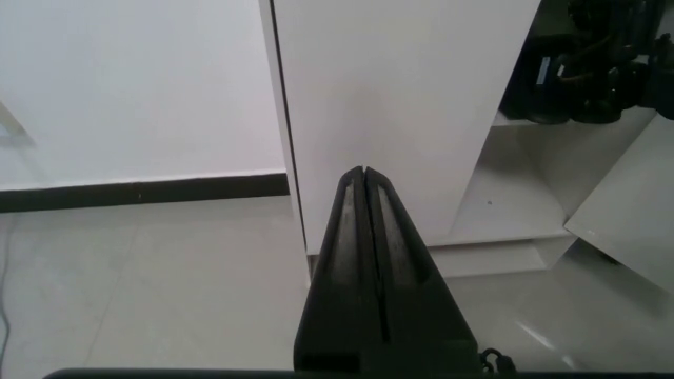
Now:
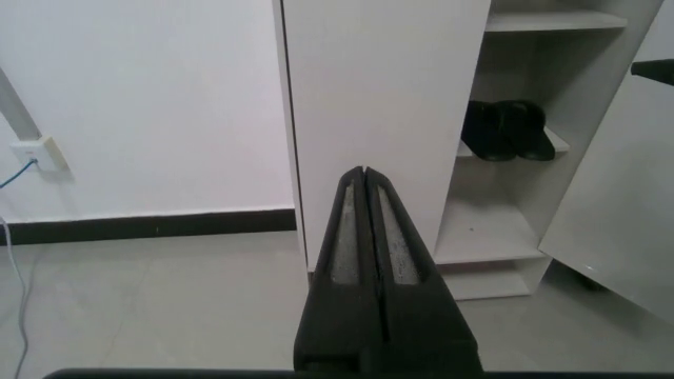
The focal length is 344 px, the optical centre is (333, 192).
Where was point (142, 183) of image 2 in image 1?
[115, 147]
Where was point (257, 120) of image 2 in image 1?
[242, 74]
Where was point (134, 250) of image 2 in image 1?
[116, 219]
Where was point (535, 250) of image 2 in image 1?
[560, 228]
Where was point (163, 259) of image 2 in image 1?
[149, 229]
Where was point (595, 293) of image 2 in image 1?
[618, 268]
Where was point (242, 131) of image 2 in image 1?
[225, 86]
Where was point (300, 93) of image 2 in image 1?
[290, 54]
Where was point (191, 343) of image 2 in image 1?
[182, 324]
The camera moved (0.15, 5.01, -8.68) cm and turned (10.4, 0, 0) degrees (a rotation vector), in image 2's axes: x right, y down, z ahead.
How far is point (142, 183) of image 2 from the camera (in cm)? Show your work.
In image 1: (115, 147)
Lens distortion: small
With the camera's turn undone = (115, 147) rotated by (-10.4, 0, 0) degrees = (117, 210)
Shift in y = 210 - 183 = 27 px
Pixels from centre = 210 - 192 = 18 px
Depth = (focal length × move down - pixels from centre × move ahead) / shift = (344 × 5.01 - 18 × (-8.68)) / 27 = (1723.44 - (-156.24)) / 27 = 1879.68 / 27 = 69.6 cm
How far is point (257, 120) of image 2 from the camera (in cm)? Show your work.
In image 1: (242, 74)
Lens distortion: small
With the camera's turn undone = (242, 74) rotated by (-10.4, 0, 0) degrees = (246, 140)
Shift in y = 140 - 120 = 20 px
Pixels from centre = 140 - 192 = -52 px
Depth = (focal length × move down - pixels from centre × move ahead) / shift = (344 × 5.01 - (-52) × (-8.68)) / 20 = (1723.44 - 451.36) / 20 = 1272.08 / 20 = 63.6 cm
